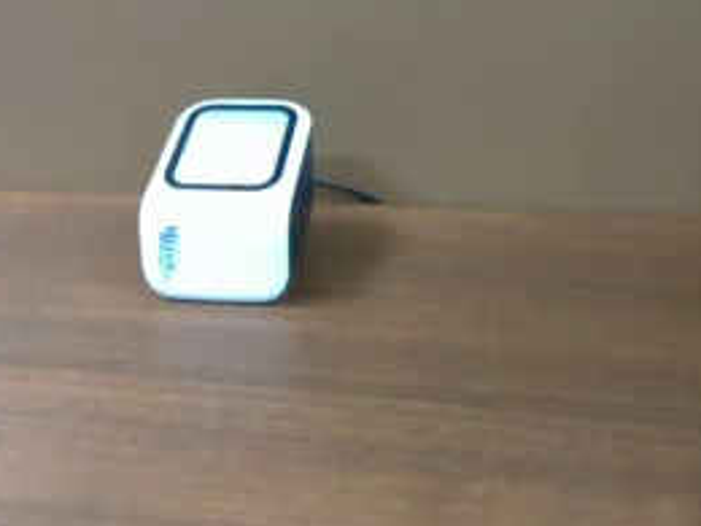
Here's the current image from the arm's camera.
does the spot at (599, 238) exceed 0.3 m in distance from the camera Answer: Yes
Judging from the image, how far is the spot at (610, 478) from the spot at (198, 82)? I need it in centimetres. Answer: 40.5 cm
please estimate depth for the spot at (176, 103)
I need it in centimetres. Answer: 64.2 cm
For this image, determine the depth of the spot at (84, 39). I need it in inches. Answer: 24.9 in
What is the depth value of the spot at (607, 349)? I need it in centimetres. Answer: 46.4 cm
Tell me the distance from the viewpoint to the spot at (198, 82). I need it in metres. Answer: 0.630 m
